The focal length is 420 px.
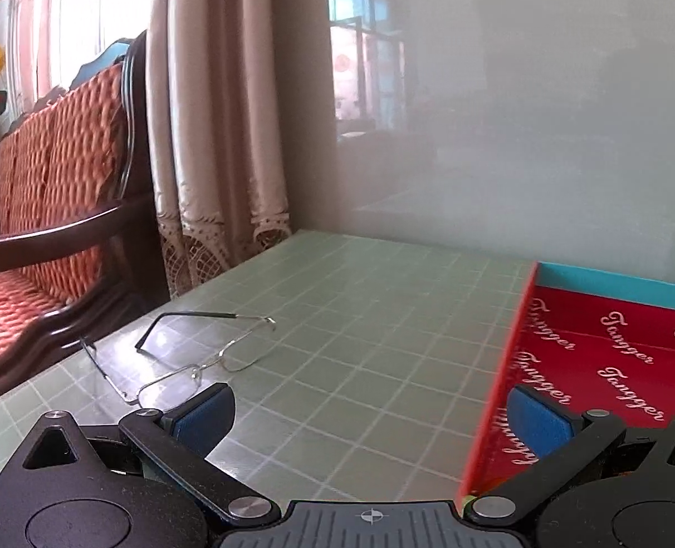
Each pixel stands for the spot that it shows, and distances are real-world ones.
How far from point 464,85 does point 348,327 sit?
343 millimetres

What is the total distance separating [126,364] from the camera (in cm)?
30.9

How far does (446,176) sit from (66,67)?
60.25 inches

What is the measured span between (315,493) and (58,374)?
25.2 cm

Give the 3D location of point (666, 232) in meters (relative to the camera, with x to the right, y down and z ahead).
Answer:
(0.388, -0.054, 0.381)

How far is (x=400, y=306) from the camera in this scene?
377mm

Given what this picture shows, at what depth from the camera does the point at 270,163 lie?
1.974 ft

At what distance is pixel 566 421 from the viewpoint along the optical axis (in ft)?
0.303

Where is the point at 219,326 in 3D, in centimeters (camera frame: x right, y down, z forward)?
(-10.7, 4.7, 36.3)

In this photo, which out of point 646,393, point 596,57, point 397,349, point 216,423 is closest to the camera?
point 216,423

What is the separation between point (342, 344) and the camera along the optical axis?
0.324 m

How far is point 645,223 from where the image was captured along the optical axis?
1.296 ft

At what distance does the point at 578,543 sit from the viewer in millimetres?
44

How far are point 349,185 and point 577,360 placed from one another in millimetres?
428

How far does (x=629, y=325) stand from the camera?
0.908ft

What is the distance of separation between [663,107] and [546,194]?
0.190 meters

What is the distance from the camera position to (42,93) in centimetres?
132.8

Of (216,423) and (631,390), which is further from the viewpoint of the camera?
(631,390)

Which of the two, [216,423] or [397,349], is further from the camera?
[397,349]

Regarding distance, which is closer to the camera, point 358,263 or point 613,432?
point 613,432

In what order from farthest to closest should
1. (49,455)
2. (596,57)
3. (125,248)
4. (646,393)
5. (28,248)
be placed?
(125,248) > (28,248) > (596,57) > (646,393) > (49,455)

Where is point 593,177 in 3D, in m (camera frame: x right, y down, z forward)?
(0.301, -0.118, 0.418)

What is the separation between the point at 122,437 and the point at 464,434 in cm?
19.4
